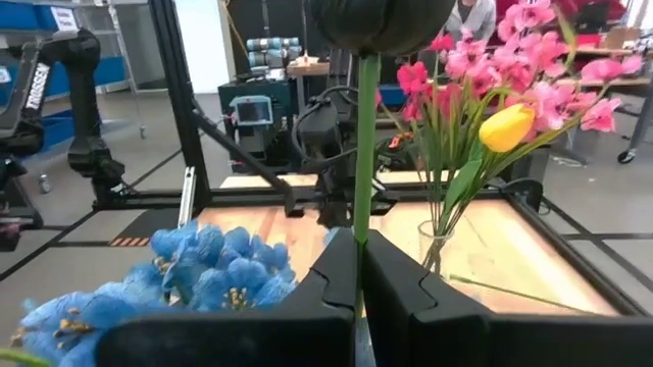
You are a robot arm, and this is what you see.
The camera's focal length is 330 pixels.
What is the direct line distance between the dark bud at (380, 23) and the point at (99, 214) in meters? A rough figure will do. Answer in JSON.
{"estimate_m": 3.14}
